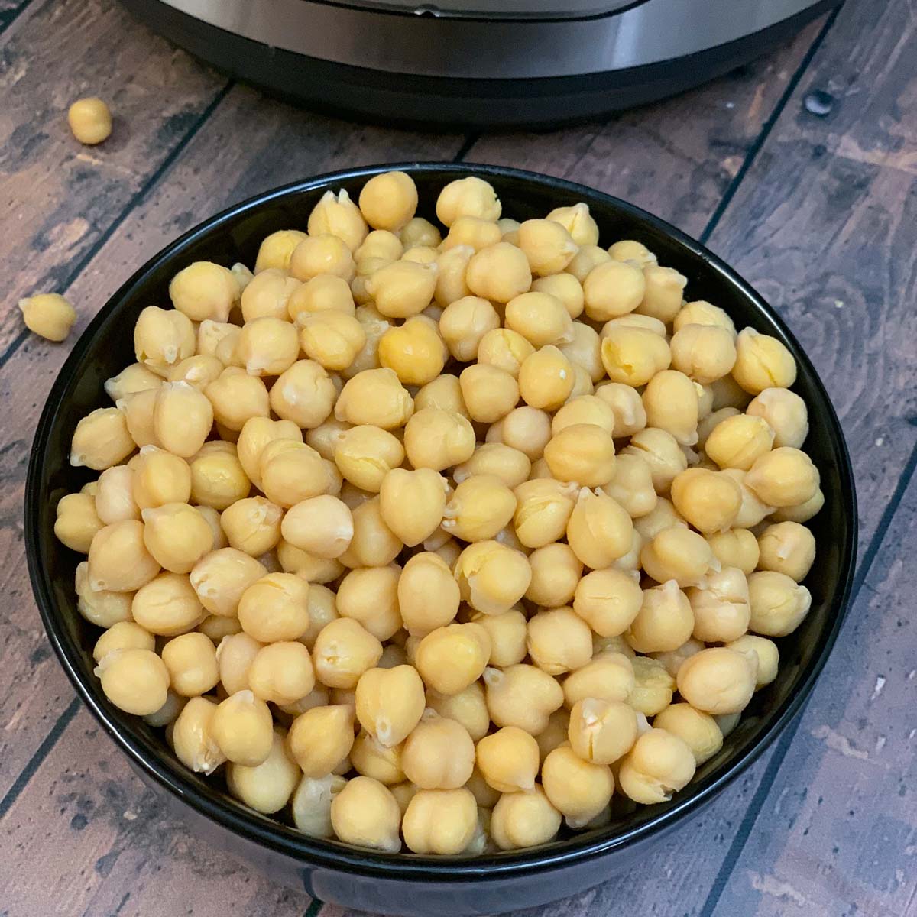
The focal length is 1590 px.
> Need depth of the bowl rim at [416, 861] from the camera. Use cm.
Roughly 28.1 centimeters.
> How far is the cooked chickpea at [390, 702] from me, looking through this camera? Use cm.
Estimated at 28.8 centimeters.
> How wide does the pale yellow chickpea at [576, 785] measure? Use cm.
I'd estimate 1.2 centimeters.
